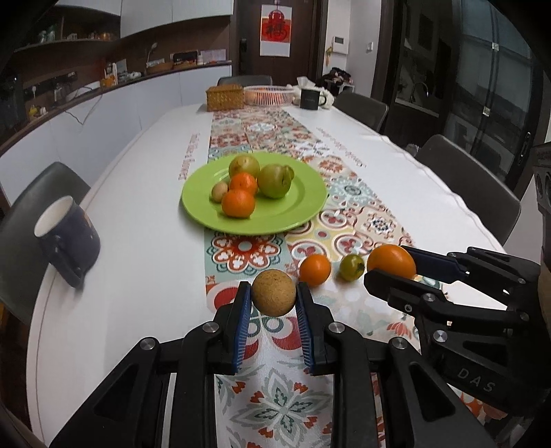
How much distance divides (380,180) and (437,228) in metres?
0.16

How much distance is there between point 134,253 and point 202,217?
107 mm

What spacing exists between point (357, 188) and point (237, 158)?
0.22 metres

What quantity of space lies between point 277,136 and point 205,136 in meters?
0.20

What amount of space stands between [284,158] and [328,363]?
36.6 cm

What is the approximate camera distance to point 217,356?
0.07m

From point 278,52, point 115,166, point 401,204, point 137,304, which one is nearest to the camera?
point 137,304

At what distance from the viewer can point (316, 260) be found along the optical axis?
205 millimetres

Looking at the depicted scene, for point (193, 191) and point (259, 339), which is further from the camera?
point (193, 191)

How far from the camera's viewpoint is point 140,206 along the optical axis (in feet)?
1.00

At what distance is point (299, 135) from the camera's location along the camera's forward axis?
54.4cm

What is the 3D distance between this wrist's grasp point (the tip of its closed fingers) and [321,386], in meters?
0.10

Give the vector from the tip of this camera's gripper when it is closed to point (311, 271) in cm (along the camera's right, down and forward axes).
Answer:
(3.7, 0.1, 7.0)

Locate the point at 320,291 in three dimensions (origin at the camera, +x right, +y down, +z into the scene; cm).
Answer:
(4.9, 6.0, 21.2)

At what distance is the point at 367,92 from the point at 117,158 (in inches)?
81.25

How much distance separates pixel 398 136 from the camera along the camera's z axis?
5.969 ft

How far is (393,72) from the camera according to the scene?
1265mm

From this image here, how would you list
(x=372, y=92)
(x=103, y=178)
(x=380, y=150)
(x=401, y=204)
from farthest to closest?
1. (x=372, y=92)
2. (x=380, y=150)
3. (x=103, y=178)
4. (x=401, y=204)

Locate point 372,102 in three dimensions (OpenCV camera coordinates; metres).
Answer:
(0.425, -0.566, 0.709)

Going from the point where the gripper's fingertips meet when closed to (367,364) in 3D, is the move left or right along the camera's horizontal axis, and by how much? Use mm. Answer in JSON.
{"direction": "right", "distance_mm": 33}

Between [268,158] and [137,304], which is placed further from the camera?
[268,158]

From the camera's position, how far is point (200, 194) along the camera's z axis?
300 millimetres

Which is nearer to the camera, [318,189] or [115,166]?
[318,189]

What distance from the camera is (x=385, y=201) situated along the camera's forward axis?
336 mm

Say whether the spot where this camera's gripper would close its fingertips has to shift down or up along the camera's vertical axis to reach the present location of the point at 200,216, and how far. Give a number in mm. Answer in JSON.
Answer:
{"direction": "up", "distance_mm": 57}

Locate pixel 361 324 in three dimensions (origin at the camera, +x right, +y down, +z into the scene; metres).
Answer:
(0.088, 0.089, 0.185)

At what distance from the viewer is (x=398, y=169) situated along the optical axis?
446 millimetres
